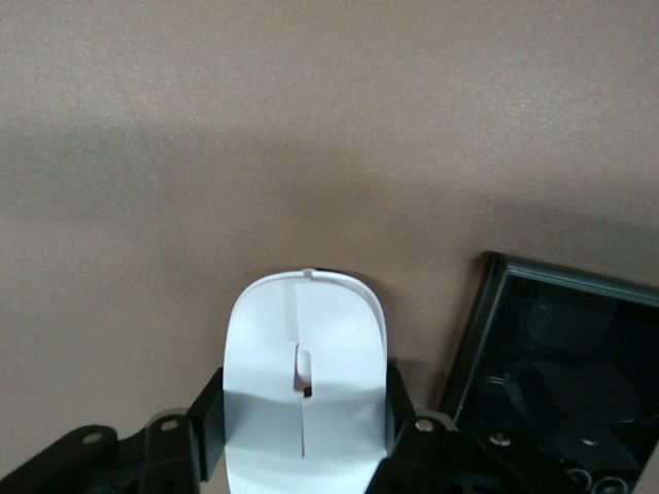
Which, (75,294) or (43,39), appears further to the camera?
(75,294)

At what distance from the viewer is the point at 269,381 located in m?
0.13

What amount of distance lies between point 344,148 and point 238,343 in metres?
0.07

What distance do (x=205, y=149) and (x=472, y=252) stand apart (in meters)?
0.10

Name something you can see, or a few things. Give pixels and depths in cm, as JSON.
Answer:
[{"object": "phone", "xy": [556, 382], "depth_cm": 13.2}, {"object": "mouse", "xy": [305, 386], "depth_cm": 13.3}]

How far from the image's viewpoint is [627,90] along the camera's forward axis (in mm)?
124

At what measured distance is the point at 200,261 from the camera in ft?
0.47

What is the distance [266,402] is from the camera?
0.436ft

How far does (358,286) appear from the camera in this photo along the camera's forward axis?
0.14 meters

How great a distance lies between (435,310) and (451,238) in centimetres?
2.7

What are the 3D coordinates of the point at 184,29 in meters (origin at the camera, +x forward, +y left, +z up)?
(0.125, 0.047, 0.070)

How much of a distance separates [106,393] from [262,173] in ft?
0.35

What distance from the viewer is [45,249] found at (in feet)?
0.47

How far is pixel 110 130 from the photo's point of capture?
133 millimetres

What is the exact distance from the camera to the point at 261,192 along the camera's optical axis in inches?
5.36

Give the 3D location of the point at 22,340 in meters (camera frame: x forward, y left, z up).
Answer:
(0.153, 0.120, -0.034)
